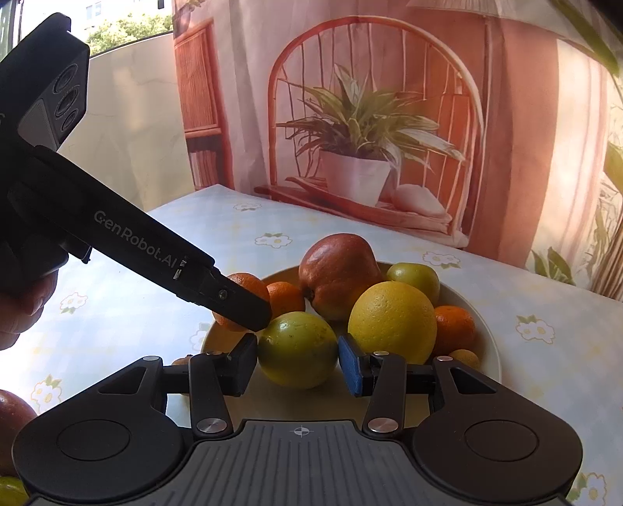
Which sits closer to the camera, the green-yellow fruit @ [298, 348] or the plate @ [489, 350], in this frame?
the green-yellow fruit
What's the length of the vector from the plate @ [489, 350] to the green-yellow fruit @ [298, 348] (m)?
0.132 meters
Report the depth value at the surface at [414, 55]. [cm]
30.7 centimeters
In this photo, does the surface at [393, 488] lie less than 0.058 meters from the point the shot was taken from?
yes
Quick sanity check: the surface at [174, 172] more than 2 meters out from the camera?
no
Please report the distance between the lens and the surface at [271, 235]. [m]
0.369 meters
